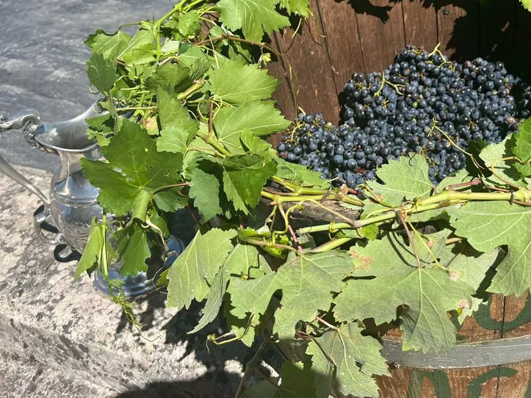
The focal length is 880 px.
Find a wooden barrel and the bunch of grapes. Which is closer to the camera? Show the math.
Wooden barrel: at (449, 29), depth ≈ 141.5 cm
Bunch of grapes: at (412, 118), depth ≈ 128.2 cm
Compare the depths: 128.2 < 141.5
Answer: bunch of grapes
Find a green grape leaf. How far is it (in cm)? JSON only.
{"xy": [525, 239], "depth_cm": 77.6}
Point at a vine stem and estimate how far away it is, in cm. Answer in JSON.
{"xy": [530, 193], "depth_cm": 77.8}
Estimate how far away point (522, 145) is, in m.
0.80
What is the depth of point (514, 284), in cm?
78.6
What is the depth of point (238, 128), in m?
0.89
